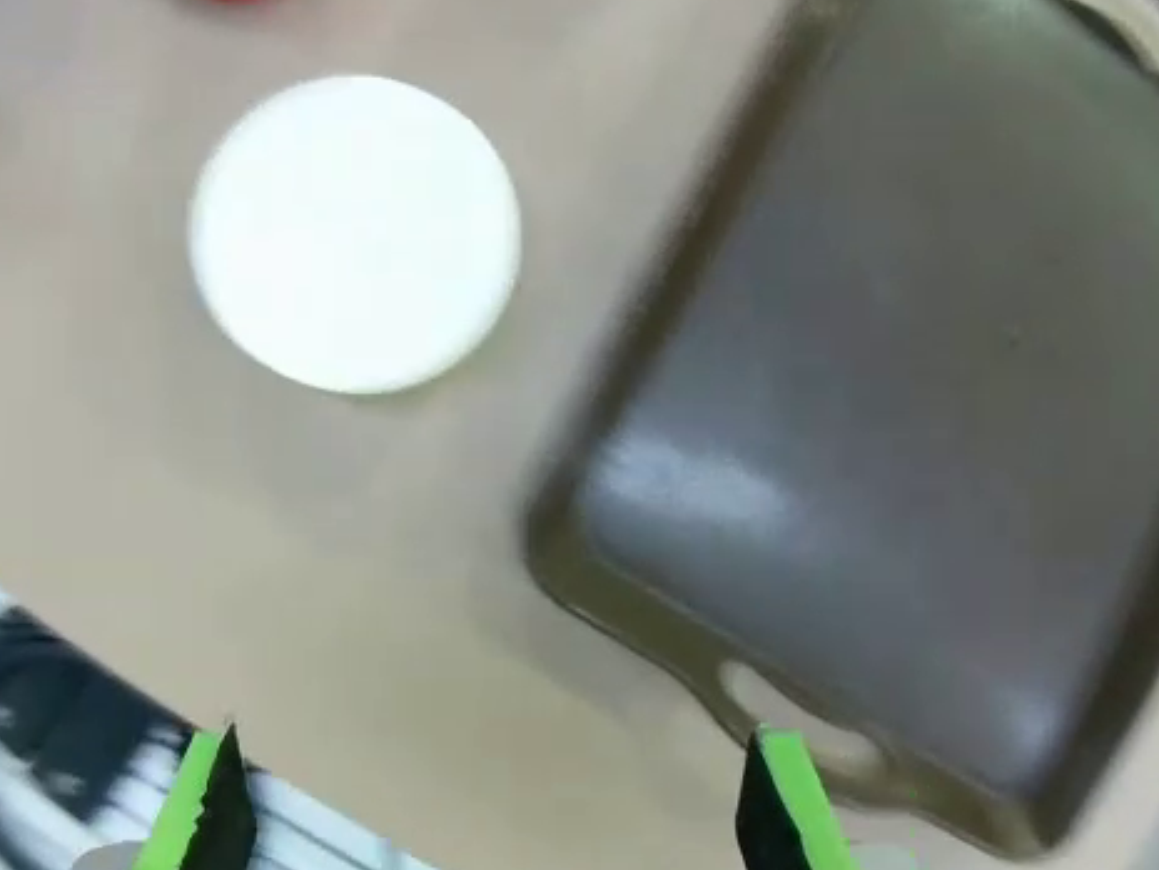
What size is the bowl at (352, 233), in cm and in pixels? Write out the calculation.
True span ≈ 11.6 cm
Edges: (267, 368), (444, 102)
Span in pixels = sqrt((444 - 267)^2 + (368 - 102)^2) = 320 px
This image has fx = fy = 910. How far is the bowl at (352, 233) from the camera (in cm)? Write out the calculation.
Distance = focal length * true span / span in pixels = 910 * 11.6 / 320 = 33.0 cm
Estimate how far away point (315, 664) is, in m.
0.372
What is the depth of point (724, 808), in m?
0.361
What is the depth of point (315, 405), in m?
0.366
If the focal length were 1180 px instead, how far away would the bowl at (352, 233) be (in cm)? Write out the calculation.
Distance = focal length * true span / span in pixels = 1180 * 11.6 / 320 = 42.8 cm
